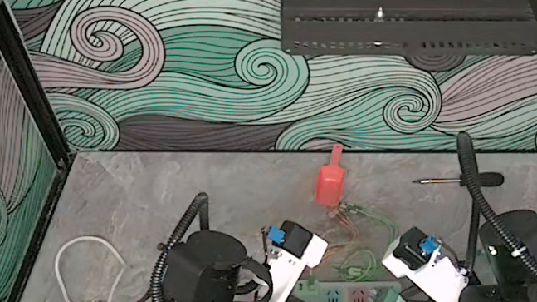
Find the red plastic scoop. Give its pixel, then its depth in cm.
(333, 178), 118.0 cm
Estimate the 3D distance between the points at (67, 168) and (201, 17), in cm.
43.2
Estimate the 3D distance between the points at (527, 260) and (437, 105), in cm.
72.0
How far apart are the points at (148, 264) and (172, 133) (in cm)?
30.2
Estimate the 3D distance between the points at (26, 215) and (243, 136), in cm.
44.0
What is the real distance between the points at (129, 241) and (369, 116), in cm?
52.4
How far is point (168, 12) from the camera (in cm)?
104.2
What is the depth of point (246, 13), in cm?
102.8
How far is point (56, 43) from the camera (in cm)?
108.2
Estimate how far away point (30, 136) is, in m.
1.165
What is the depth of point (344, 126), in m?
1.226
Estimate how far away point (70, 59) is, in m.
1.111
